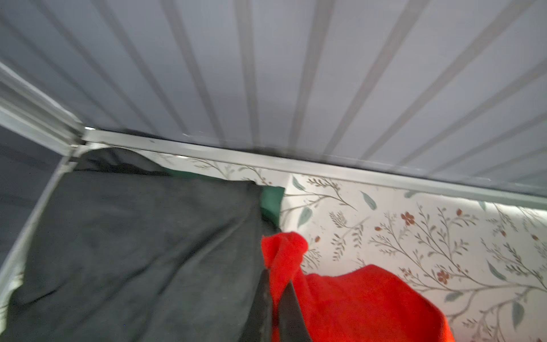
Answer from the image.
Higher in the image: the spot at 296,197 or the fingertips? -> The spot at 296,197
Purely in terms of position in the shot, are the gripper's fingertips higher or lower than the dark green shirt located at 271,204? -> Lower
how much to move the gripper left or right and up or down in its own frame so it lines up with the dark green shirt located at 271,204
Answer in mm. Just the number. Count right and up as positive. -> -1, -56
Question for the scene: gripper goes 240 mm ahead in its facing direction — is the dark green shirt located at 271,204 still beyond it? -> No
